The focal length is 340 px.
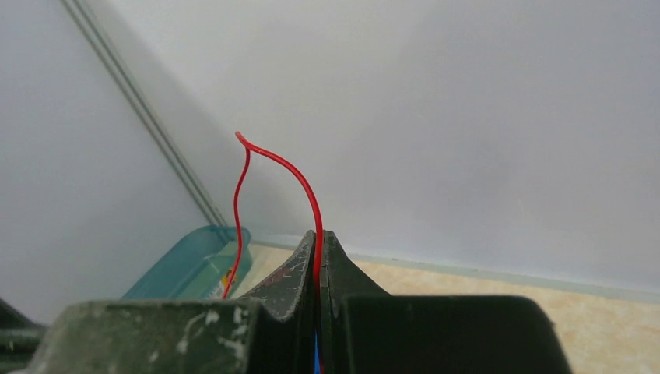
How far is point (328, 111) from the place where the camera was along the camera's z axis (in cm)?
59.7

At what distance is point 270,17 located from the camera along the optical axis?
1.753ft

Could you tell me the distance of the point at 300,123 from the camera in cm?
64.4

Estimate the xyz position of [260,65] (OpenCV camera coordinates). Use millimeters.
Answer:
(-125, -222, 601)

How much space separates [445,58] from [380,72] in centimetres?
9.7

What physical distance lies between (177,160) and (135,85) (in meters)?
0.207

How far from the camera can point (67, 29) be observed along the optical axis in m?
0.701

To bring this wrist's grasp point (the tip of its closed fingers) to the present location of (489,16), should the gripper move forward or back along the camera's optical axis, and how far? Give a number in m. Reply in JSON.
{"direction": "forward", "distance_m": 0.252}

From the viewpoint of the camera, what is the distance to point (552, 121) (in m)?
0.437

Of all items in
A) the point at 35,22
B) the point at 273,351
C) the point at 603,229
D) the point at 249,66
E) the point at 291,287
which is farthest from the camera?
the point at 35,22

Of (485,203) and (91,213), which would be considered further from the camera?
(91,213)

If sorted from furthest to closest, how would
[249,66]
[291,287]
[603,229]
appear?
[249,66], [603,229], [291,287]

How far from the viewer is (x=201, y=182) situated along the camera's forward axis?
95.6 cm

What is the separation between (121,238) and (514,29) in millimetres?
877

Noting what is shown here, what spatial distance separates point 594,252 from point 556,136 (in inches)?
8.34

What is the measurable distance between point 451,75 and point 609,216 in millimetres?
303

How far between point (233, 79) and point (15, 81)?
414 mm

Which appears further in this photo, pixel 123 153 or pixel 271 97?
pixel 123 153

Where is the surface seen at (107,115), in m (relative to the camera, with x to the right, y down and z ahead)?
(-0.514, -0.169, 0.767)

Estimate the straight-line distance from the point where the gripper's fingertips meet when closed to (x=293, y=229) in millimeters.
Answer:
751

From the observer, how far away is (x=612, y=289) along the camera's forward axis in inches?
20.34

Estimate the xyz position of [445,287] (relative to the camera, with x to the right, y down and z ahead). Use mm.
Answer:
(213, 182, 620)

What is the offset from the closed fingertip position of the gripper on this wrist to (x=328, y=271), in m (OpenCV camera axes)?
(0.003, 0.003, -0.054)

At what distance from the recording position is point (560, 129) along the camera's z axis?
1.437 feet

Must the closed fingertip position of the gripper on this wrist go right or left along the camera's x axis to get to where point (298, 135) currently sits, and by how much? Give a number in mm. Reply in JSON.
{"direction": "left", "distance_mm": 59}

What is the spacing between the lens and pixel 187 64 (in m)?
0.687

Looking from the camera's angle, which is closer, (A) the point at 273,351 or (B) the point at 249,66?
(A) the point at 273,351
